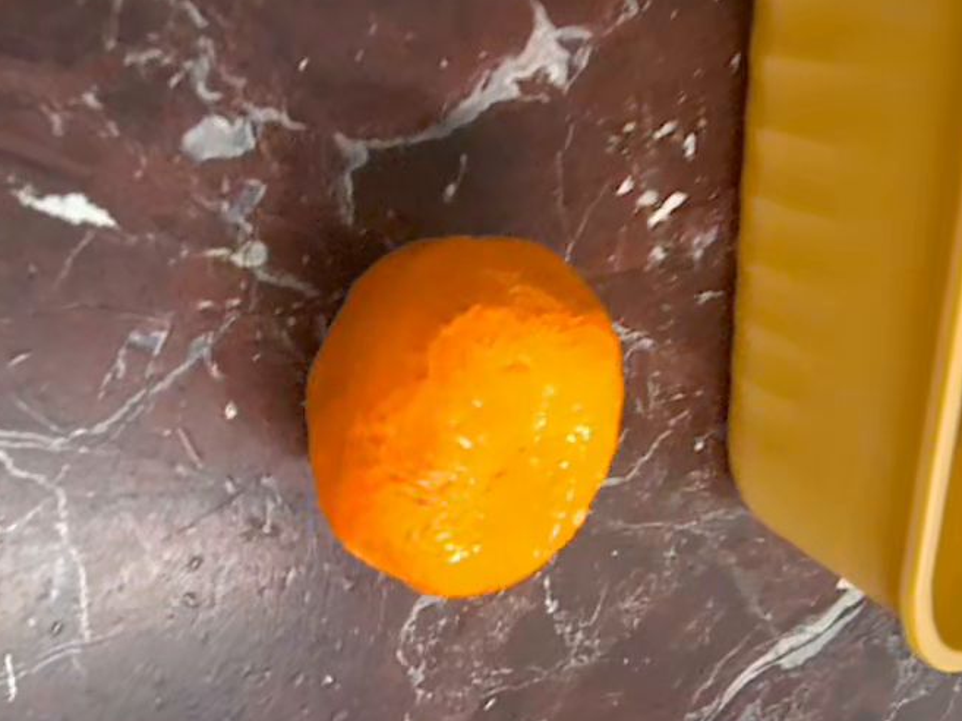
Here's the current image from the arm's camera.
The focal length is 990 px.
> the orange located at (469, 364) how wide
Approx. 2.2 inches
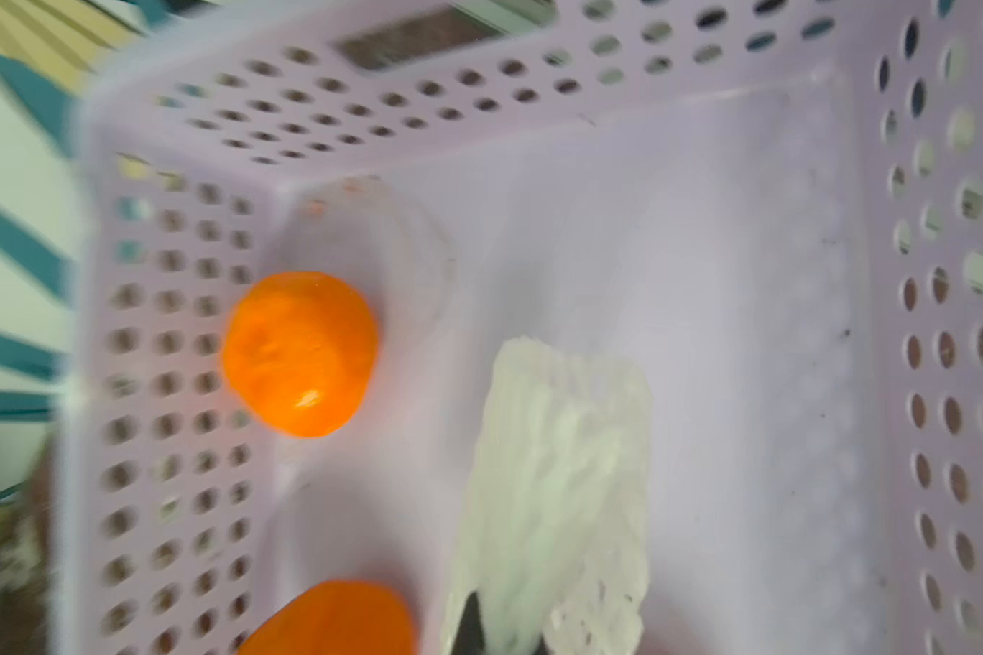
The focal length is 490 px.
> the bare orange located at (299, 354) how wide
Approx. 2.2 inches
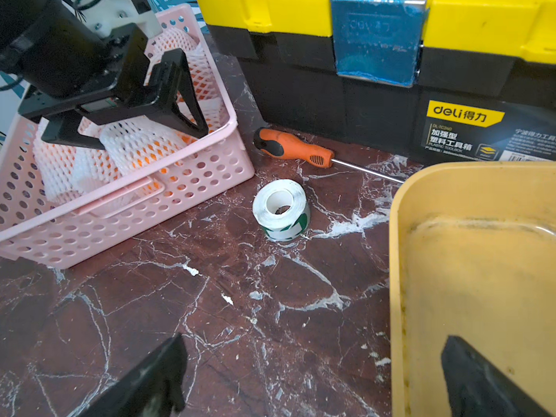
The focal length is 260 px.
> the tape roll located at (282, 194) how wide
Approx. 2.0 inches
